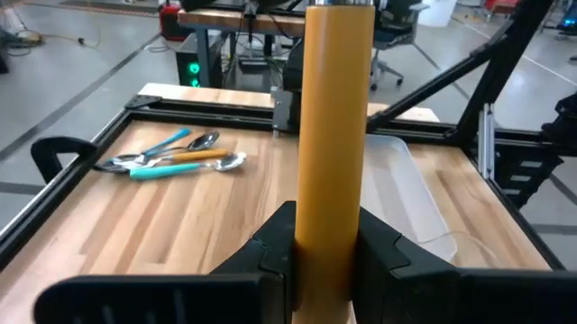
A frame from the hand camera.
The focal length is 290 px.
**Question:** Please estimate how far the orange handle near x=333, y=194 lies from the point at x=521, y=76.
Options: 22.242 m | 7.993 m | 4.792 m | 13.334 m
**Answer:** 4.792 m

**Question:** Depth to the point at x=521, y=76, please.
Options: 7.724 m | 1.759 m | 0.839 m | 3.686 m
**Answer:** 3.686 m

**Question:** How much distance separates the camera from the orange handle near x=333, y=194?
Options: 0.121 m | 0.074 m
**Answer:** 0.074 m

**Question:** For this image, determine the depth of the point at x=378, y=195.
Options: 0.508 m | 0.310 m
**Answer:** 0.508 m

**Question:** Tell me how far into the scene the point at x=471, y=283 sits, measured from the camera.
Options: 0.023 m | 0.036 m
**Answer:** 0.036 m

**Question:** Depth to the point at x=186, y=140, please.
Options: 2.217 m | 0.592 m | 1.146 m
**Answer:** 0.592 m

**Question:** I'd like to know the distance between the point at x=433, y=140 and the point at x=471, y=283.
Options: 0.694 m | 0.398 m | 1.210 m | 2.110 m
**Answer:** 0.694 m

